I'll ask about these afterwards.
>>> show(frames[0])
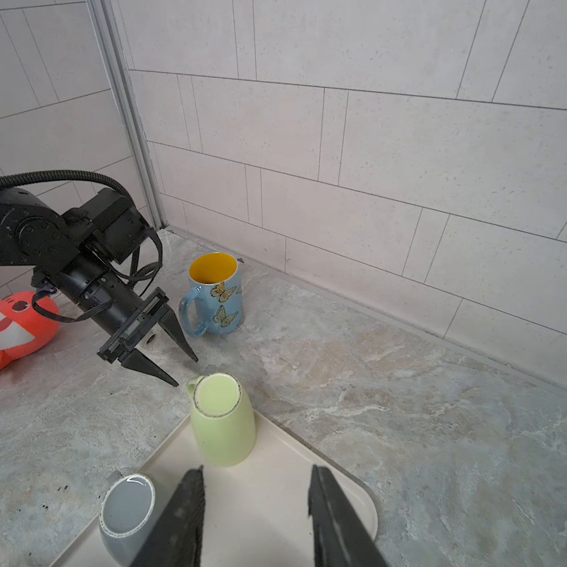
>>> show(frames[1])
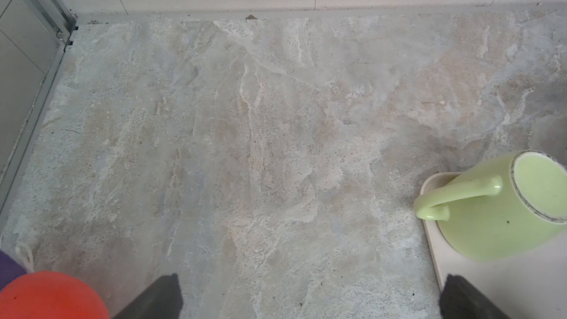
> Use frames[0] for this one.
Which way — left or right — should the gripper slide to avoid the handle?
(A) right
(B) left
(A)
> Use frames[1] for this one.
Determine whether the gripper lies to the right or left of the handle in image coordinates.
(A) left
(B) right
(A)
